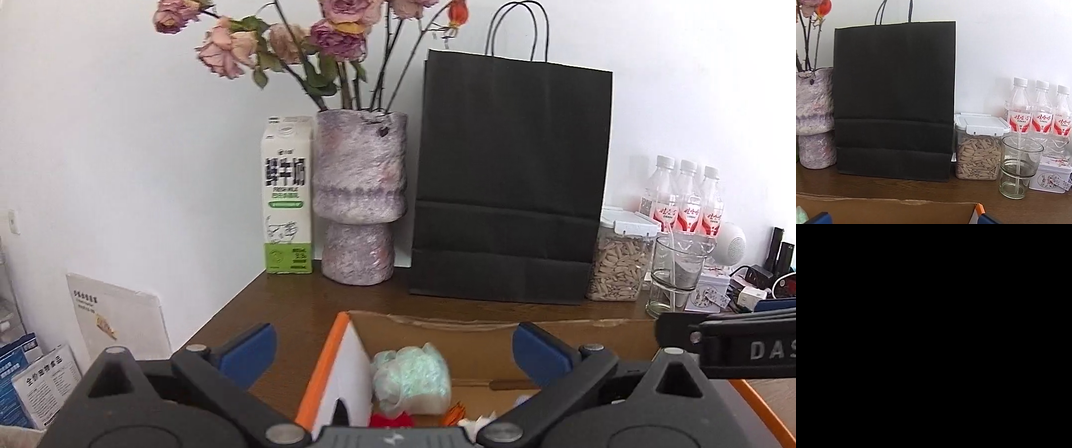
I need the actual distance from the spot at pixel <915, 104> to the open cardboard box @ <874, 209>, not the on-screen one. In centimeters, please.
I'd say 22.3 cm.
please estimate depth for the spot at pixel <861, 171>
In centimeters, please.
Somewhere near 46.6 cm.
Looking at this photo, would you say the open cardboard box @ <874, 209> is nearer to the camera than the spot at pixel <939, 165>? Write 1 for yes and 0 for no.
1
Measure the straight-line distance from the spot at pixel <1049, 87> to the spot at pixel <999, 132>. In centimeters, please.
21.0 cm
In this picture, how far from the camera is the spot at pixel <824, 20> in centimeters?
That's 50.5 cm.
